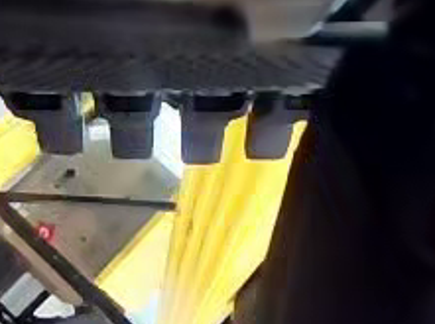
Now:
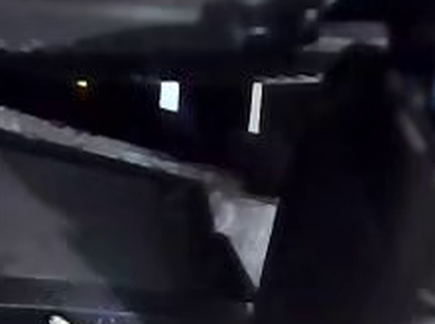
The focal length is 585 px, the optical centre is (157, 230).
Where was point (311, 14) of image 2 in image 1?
on the gripper
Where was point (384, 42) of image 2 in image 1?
on the gripper
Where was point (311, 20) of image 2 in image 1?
on the gripper
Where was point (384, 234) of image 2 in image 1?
on the gripper
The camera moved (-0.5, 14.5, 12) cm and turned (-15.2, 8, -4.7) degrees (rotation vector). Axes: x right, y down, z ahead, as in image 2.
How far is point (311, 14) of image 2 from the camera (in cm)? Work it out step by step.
In image 1: it moves with the camera, so can't triangulate
Depth ≈ 6.7 cm
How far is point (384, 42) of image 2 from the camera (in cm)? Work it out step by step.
In image 1: it moves with the camera, so can't triangulate
Depth ≈ 7.0 cm
